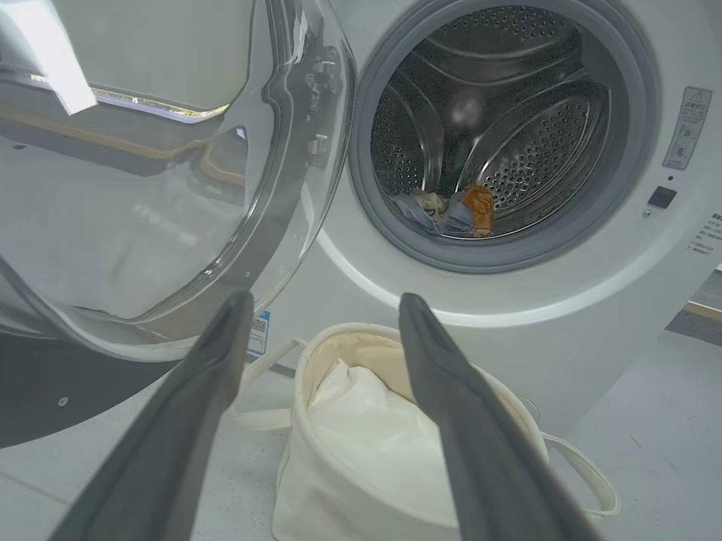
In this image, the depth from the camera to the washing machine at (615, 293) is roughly 484 mm.
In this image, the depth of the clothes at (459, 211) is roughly 597 mm.
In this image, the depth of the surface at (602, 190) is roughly 443 mm.
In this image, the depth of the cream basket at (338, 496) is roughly 366 mm.
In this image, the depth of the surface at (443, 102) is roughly 740 mm.
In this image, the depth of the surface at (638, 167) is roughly 418 mm.
